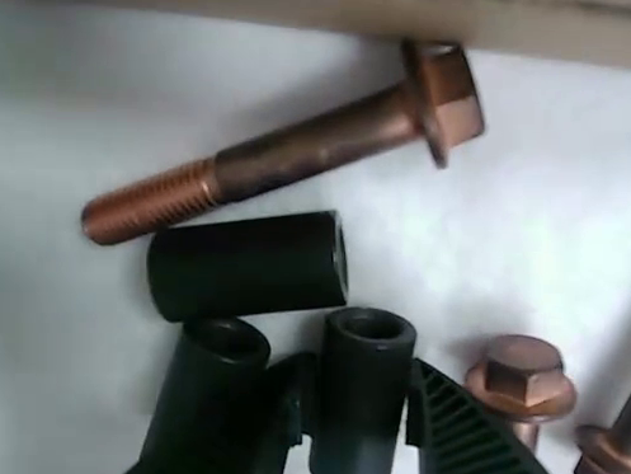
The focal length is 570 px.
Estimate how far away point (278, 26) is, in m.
0.11
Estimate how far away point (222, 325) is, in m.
0.13
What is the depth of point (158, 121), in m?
0.12
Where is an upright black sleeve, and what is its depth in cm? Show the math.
Position in the image: (359, 398)
Edges: (317, 396), (403, 407)
Apparent size = sqrt((403 - 317)^2 + (407 - 396)^2) = 87 px
Real size: about 1.9 cm
Depth = focal length * real size / apparent size = 570 * 1.9 / 87 = 12.4 cm
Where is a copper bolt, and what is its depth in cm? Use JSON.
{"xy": [301, 146], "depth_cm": 11.2}
